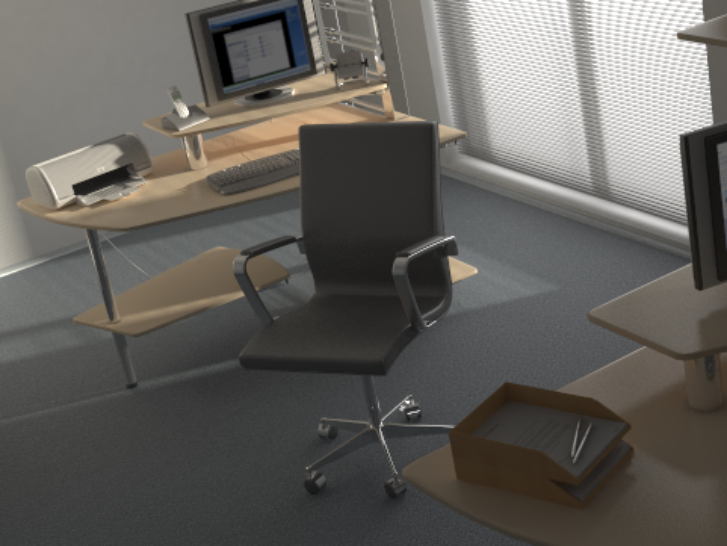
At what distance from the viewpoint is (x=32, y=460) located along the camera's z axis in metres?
4.90

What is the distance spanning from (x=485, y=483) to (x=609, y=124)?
3.17m

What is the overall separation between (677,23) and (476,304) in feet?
4.50

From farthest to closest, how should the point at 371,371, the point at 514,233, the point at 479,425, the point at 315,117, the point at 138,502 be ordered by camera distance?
the point at 514,233 → the point at 315,117 → the point at 138,502 → the point at 371,371 → the point at 479,425

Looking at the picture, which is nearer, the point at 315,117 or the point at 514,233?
the point at 315,117

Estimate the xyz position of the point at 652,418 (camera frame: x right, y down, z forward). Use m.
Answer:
(0.64, 0.32, 2.95)

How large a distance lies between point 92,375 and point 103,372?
4 cm

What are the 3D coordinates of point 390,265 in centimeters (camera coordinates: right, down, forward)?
(9, -3, 434)

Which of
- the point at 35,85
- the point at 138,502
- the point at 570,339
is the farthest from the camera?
the point at 35,85

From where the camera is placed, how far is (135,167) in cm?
521

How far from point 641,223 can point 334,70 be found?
1.49 m

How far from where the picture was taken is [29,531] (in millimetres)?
4459

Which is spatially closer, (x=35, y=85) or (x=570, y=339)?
(x=570, y=339)

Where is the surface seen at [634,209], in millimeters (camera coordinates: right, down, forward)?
(1200, -280, 5872)

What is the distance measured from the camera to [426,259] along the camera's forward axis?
4.27m

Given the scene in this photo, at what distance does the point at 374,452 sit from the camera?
14.7 ft

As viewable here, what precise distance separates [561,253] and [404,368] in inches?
42.5

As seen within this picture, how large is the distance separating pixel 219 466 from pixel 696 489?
7.40 ft

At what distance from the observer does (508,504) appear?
2753 millimetres

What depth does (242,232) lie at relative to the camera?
6.65 m

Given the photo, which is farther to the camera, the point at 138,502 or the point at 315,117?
the point at 315,117

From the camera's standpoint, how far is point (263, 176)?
195 inches

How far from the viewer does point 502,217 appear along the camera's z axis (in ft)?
20.4
